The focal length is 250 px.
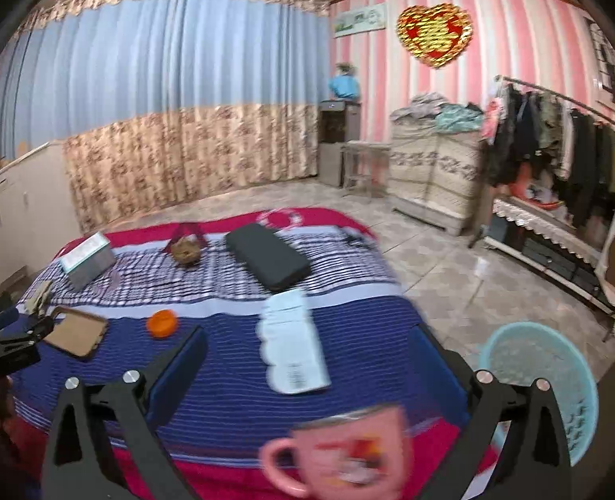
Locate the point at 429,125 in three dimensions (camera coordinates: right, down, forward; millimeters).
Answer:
(931, -947, 1529)

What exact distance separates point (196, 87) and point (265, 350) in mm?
2482

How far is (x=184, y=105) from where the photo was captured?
5.900ft

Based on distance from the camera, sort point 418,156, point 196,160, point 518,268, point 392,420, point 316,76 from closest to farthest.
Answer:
1. point 392,420
2. point 518,268
3. point 418,156
4. point 196,160
5. point 316,76

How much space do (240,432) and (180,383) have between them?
0.446ft

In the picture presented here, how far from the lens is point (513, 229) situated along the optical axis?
4.388 ft

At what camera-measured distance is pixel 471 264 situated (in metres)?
1.351

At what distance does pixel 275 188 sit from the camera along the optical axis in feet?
8.677

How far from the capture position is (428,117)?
152.3 cm

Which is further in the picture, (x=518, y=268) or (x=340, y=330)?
(x=518, y=268)

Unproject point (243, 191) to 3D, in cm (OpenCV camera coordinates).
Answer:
(-68.6, -62.8, 255.0)

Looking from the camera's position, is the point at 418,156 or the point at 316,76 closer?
the point at 418,156

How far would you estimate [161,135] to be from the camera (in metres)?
1.799

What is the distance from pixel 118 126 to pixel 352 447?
2494mm

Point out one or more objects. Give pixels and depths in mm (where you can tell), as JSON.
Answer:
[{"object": "pink mug", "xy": [341, 454], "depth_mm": 102}, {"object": "blue trash basket", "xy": [563, 368]}, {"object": "orange cap", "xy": [161, 322], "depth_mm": 254}, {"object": "clothes rack", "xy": [557, 123]}, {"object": "white label strip", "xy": [291, 346], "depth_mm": 232}]

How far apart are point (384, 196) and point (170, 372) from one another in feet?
8.442

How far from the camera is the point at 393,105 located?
215.9cm

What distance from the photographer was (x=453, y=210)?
1.651 metres
